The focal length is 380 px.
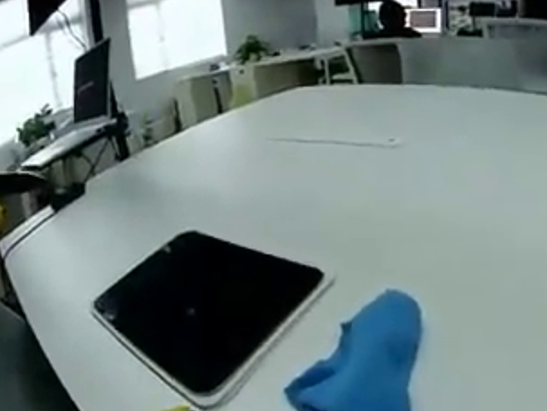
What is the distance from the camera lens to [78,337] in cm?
34.4

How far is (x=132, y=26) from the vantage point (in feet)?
13.933

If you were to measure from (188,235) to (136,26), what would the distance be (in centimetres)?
478.4

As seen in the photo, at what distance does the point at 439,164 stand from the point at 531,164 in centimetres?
14.0

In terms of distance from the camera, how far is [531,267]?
26.8cm

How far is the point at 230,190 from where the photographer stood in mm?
590

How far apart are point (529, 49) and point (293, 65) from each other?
9.311 feet

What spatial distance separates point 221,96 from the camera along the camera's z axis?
443.4 cm

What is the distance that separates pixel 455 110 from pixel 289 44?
554.8 centimetres

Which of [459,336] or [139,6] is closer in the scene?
[459,336]

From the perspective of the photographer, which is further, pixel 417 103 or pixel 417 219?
pixel 417 103

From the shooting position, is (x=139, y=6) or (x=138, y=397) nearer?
(x=138, y=397)

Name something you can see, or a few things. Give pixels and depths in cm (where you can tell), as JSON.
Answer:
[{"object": "crumpled blue cleaning cloth", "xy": [363, 374], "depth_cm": 20.1}, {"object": "dark mirror", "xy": [210, 305]}]

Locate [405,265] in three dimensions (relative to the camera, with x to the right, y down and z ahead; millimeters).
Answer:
(116, 54, 319)

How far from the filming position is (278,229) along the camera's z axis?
435 mm

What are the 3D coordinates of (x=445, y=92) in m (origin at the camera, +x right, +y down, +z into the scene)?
(0.484, -0.348, 1.010)

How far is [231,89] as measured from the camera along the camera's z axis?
13.882ft

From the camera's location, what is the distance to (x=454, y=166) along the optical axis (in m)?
0.498
